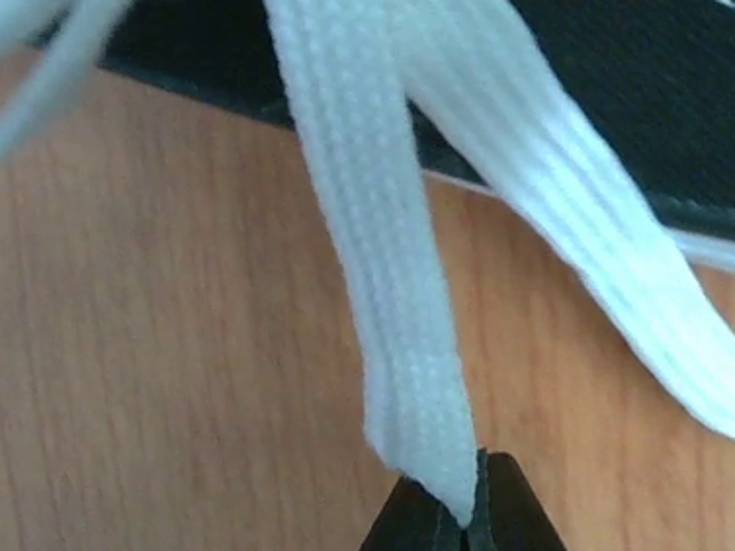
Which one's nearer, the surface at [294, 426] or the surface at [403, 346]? the surface at [403, 346]
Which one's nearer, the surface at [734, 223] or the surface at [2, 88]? the surface at [734, 223]
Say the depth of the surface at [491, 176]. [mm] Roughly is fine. 74 millimeters
